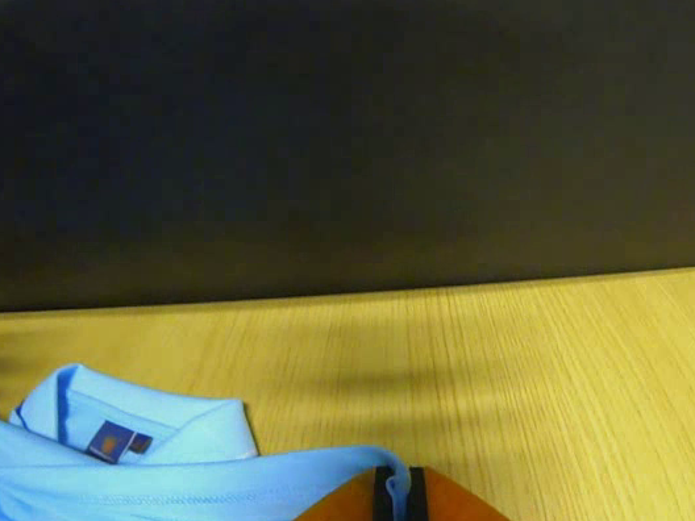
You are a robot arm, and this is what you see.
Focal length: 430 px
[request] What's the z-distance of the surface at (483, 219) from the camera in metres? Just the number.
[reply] 0.232
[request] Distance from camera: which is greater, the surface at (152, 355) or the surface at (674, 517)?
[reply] surface at (152, 355)
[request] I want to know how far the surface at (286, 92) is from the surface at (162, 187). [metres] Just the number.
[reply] 0.096
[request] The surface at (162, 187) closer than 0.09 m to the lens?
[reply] No
